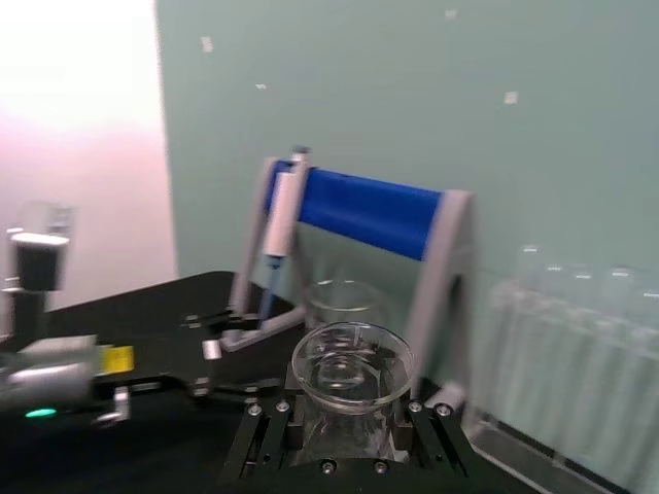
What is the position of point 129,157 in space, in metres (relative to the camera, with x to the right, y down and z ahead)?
(-0.461, -0.209, 0.941)

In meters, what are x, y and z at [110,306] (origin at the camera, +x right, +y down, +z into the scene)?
(-0.371, 0.101, 0.692)

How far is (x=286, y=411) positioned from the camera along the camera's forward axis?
137 millimetres

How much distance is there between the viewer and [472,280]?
0.42 metres

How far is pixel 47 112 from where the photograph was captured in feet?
2.68

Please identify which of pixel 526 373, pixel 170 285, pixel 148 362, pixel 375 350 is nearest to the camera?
pixel 375 350

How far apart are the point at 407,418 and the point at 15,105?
96.3cm

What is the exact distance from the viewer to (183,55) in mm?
852

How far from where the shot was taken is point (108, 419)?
307 millimetres

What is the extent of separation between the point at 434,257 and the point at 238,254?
553 mm

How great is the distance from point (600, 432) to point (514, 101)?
0.34 meters

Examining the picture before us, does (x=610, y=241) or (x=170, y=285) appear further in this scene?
(x=170, y=285)

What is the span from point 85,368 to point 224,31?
64.4 centimetres

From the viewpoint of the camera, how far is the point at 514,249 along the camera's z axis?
432mm

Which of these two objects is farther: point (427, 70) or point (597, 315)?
point (427, 70)

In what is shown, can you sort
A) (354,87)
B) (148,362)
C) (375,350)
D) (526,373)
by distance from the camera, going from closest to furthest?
1. (375,350)
2. (148,362)
3. (526,373)
4. (354,87)

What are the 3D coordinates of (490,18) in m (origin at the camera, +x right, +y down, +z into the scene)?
(0.164, -0.230, 0.403)

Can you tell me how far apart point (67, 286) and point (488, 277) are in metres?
0.92

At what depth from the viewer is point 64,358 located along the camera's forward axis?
30.8 cm

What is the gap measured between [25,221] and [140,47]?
2.722ft

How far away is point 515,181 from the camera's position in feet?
1.37

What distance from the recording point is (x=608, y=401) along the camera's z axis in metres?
0.39
